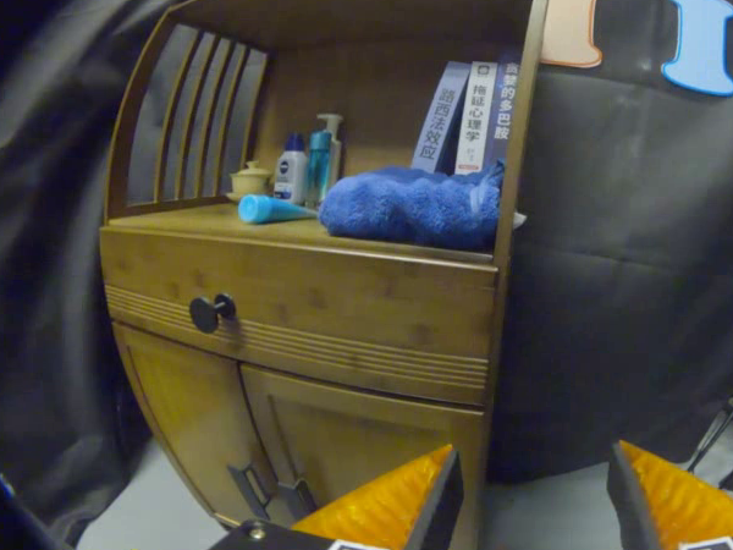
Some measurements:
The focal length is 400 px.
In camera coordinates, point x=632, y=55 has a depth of 20.5 inches.
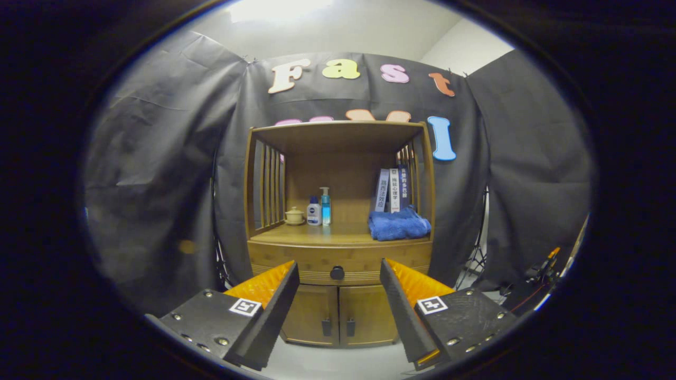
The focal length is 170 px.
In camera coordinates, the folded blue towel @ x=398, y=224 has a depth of 18.1 inches.
